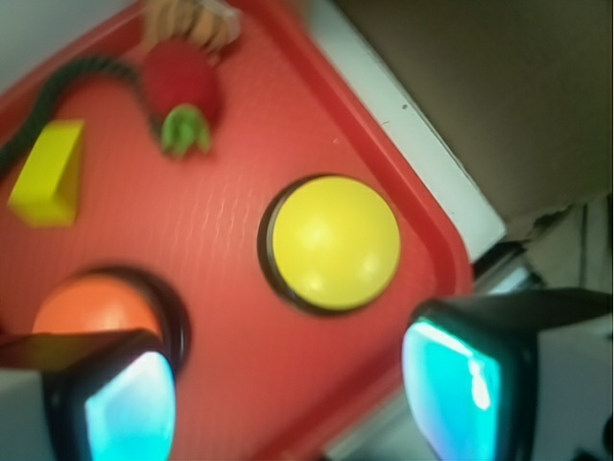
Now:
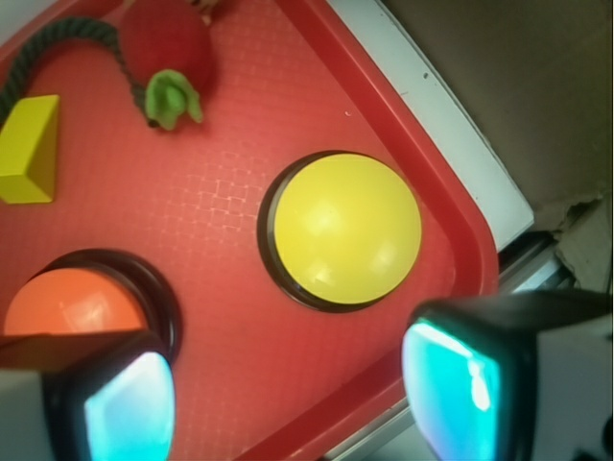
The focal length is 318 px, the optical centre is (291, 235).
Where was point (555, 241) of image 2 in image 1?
[524, 250]
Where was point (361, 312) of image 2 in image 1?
[351, 317]
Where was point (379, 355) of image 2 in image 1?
[369, 356]
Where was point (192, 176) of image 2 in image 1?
[199, 197]
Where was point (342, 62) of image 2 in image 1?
[330, 98]
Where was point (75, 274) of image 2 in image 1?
[98, 284]
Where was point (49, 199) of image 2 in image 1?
[72, 218]
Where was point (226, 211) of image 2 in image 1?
[230, 228]
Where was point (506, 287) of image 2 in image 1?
[481, 292]
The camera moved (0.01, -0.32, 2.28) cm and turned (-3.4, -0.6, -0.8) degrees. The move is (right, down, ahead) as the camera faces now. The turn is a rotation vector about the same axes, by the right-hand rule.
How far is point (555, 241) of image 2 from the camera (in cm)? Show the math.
In image 1: (524, 250)
Lens distortion: too large to triangulate
Depth by eye ≈ 18.4 cm
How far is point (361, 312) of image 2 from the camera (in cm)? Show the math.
In image 1: (351, 317)
Lens distortion: small
Without the rotation = (351, 317) rotated by (3.4, 0.6, 0.8) degrees = (353, 298)
Parallax in y = 298 − 312 = -14 px
Pixels from centre = 298 − 235 = 63 px
Depth = (focal length × move down − pixels from centre × move ahead) / parallax = (318 × (-0.32) − 63 × 2.28) / (-14) = (-101.76 − 143.64) / (-14) = -245.4 / (-14) = 17.5 cm
